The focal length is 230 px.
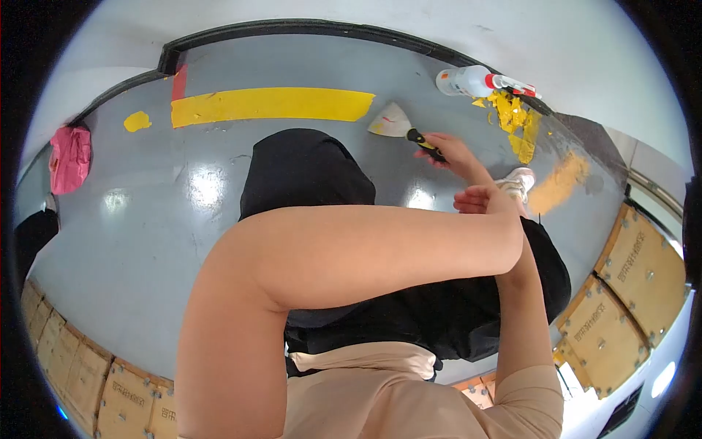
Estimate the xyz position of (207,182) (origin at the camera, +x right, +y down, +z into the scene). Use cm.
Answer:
(-41.2, -14.0, 49.7)

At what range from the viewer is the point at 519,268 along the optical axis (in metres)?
0.266

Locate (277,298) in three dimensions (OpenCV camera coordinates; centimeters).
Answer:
(-4.9, 3.9, 12.5)

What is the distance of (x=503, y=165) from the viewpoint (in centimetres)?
60.2

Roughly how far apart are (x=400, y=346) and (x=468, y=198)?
0.245m

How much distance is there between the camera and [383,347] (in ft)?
1.030

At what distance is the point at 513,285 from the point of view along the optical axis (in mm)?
264

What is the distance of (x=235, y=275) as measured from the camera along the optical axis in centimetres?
11.4

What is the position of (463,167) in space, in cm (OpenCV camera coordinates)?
(19.3, -12.3, 37.4)

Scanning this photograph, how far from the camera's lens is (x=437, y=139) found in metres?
0.405

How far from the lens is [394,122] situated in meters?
0.464

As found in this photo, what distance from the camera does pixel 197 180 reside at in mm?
492

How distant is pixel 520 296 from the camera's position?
24.8 centimetres
